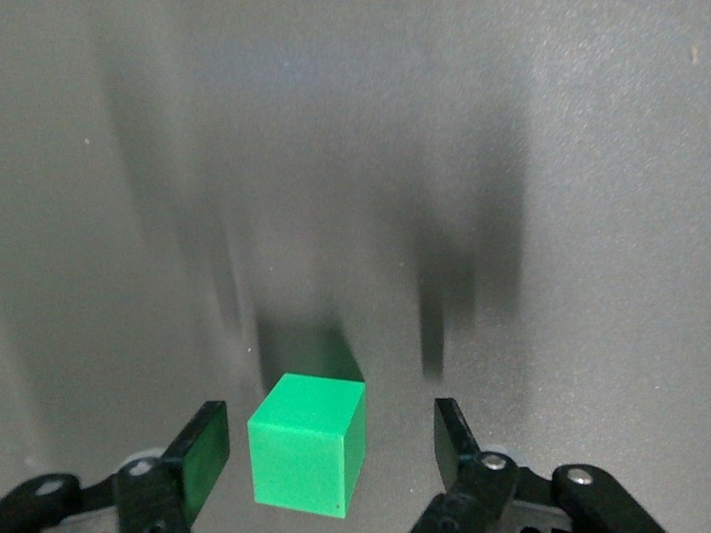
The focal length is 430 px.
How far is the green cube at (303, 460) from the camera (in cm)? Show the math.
Actual size ≈ 4.7 cm
Edges: (297, 510), (314, 376)
Size in pixels = √((314 - 297)² + (510 - 376)²) = 135 px
Depth = focal length · actual size / size in pixels = 430 · 4.7 / 135 = 15.0 cm
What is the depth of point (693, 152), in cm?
12.5
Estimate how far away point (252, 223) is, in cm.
16.4
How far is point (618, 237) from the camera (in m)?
0.14
